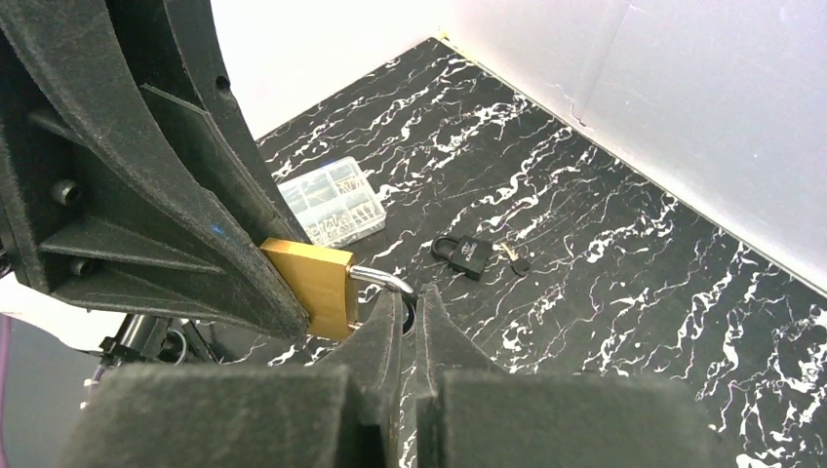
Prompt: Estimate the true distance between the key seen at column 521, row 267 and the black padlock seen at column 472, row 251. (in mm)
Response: 80

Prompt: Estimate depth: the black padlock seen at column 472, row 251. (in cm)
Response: 62.5

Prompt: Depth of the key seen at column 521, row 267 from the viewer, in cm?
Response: 63.6

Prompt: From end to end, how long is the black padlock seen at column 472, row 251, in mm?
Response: 87

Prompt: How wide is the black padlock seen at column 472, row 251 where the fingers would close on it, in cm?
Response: 5.3

